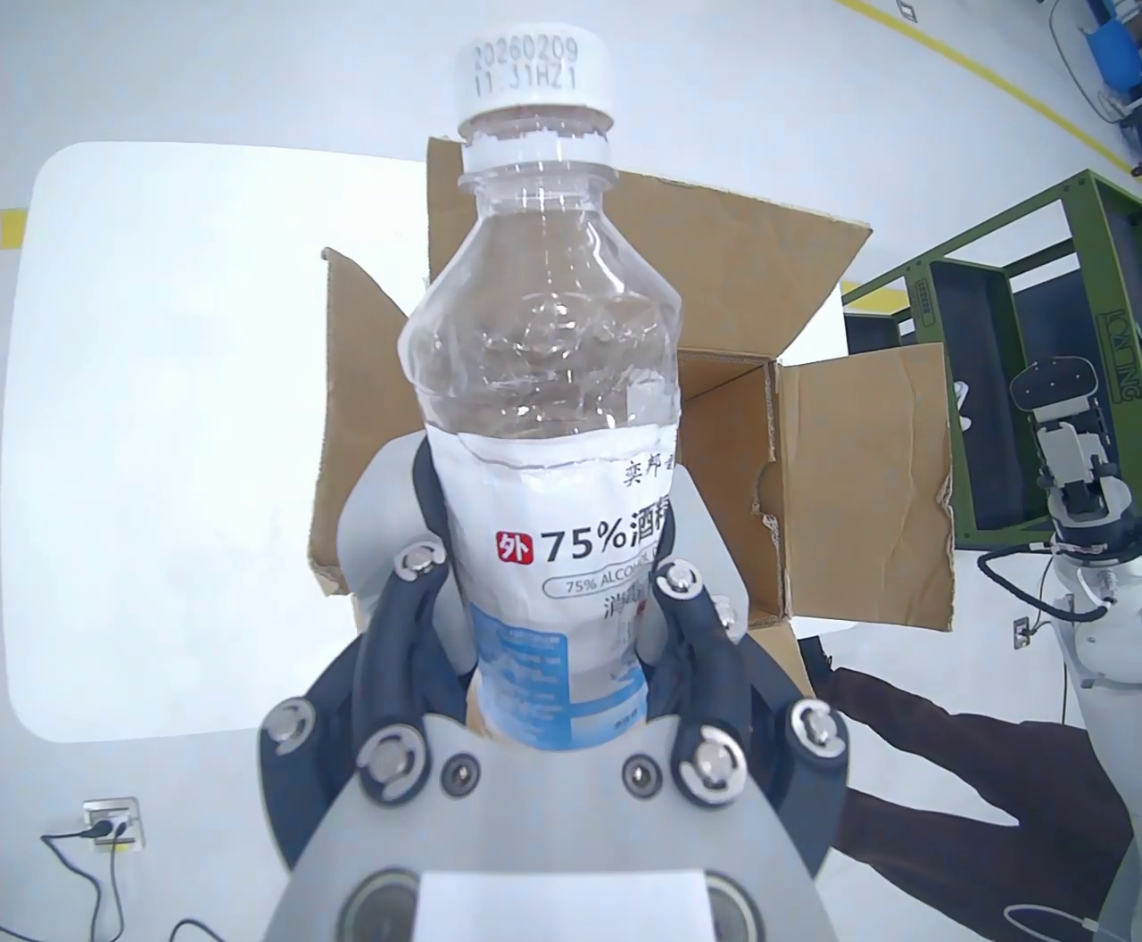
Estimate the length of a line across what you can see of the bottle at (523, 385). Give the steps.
Actual span ≈ 5.6 cm
Edges: (414, 384), (678, 387)
Span in pixels = √((678 - 414)² + (387 - 384)²) = 264 px
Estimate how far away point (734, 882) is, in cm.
4.7
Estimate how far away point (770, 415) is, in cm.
38.5
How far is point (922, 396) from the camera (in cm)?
32.1
